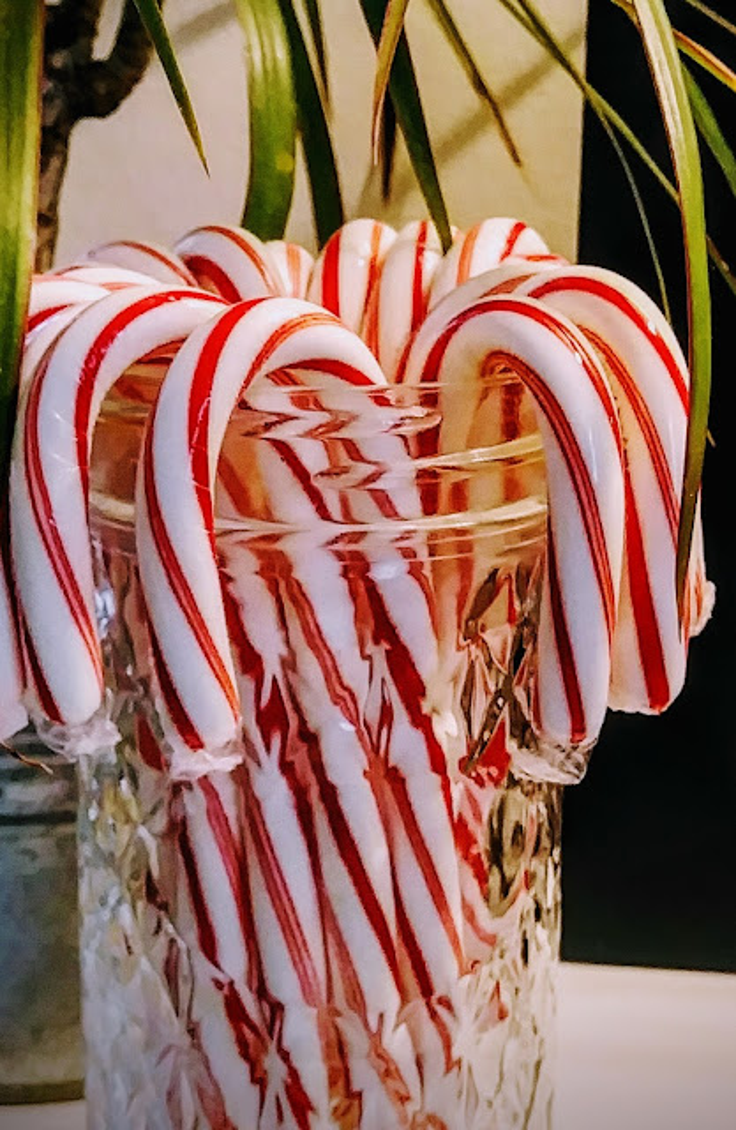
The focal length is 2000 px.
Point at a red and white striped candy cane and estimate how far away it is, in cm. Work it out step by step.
Position in the image: (255, 617)
Opposite edges: (217, 320), (387, 1030)
Size in pixels = √((387 − 217)² + (1030 − 320)²) = 730 px
Actual size ≈ 11.0 cm
Depth = focal length × actual size ÷ size in pixels = 2000 × 11.0 ÷ 730 = 30.1 cm
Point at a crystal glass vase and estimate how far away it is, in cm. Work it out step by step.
Position in the image: (334, 795)
Opposite edges: (302, 1129), (366, 392)
Size in pixels = √((366 − 302)² + (1129 − 392)²) = 740 px
Actual size ≈ 11.5 cm
Depth = focal length × actual size ÷ size in pixels = 2000 × 11.5 ÷ 740 = 31.1 cm
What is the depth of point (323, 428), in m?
0.29
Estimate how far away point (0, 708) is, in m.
0.28
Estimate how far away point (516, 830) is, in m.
0.33
